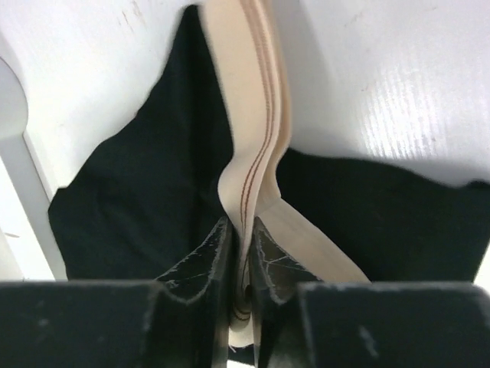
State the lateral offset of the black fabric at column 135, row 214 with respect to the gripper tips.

left by 5.7 cm

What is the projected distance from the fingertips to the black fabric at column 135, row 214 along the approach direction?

1.9 cm

